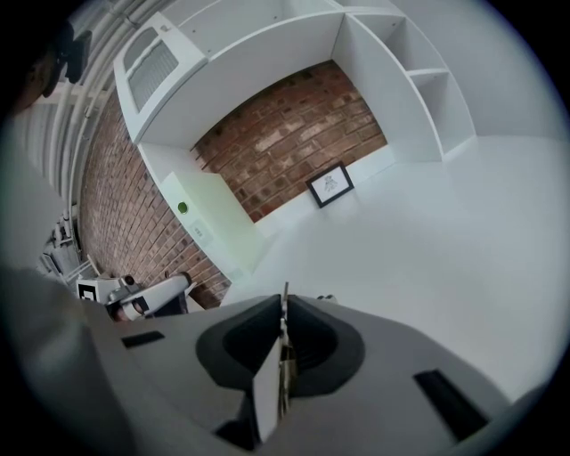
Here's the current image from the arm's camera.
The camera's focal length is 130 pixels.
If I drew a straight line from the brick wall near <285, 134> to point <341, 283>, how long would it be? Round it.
~57 cm
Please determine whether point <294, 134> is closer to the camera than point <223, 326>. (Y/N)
N
